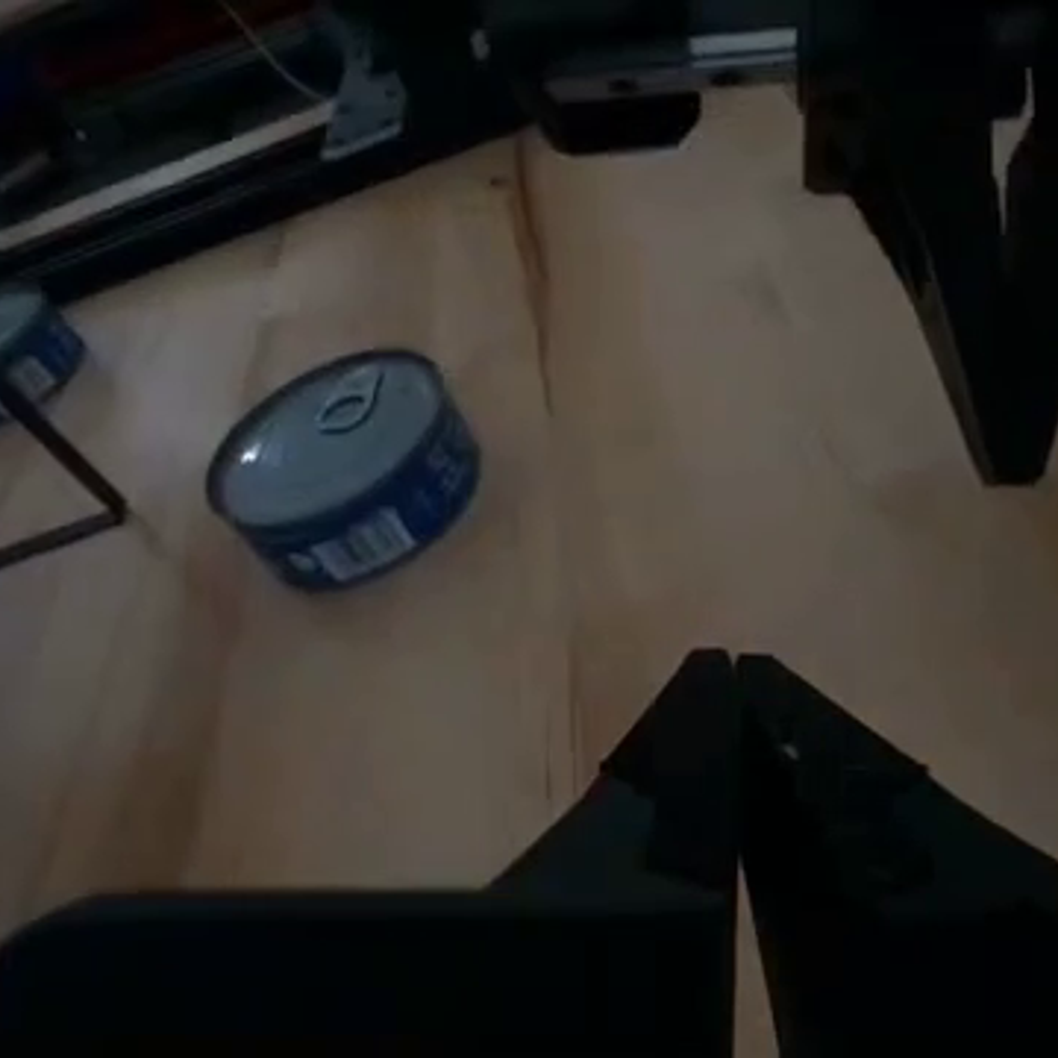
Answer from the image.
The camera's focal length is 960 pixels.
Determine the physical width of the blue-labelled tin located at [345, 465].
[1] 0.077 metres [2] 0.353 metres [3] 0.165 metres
[1] 0.077 metres
